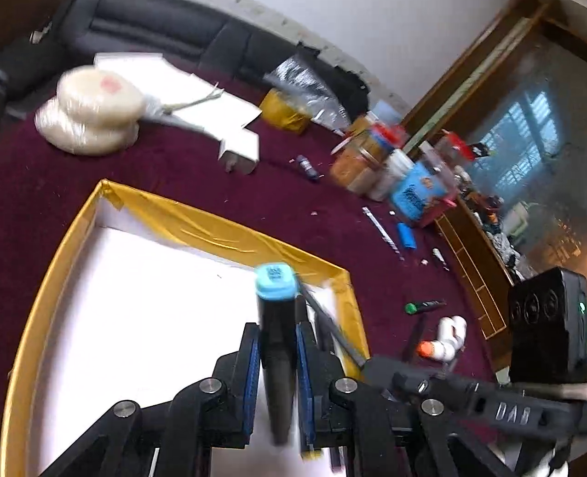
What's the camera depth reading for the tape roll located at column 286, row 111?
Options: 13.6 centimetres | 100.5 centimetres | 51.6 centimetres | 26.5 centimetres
51.6 centimetres
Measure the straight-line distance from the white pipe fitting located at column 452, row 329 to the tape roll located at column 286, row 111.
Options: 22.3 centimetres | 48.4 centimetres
48.4 centimetres
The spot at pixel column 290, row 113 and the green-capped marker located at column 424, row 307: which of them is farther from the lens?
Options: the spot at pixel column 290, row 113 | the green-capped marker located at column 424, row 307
the spot at pixel column 290, row 113
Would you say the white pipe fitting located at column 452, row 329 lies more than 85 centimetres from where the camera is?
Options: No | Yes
No
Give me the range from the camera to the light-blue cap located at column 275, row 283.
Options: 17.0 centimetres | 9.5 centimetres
9.5 centimetres
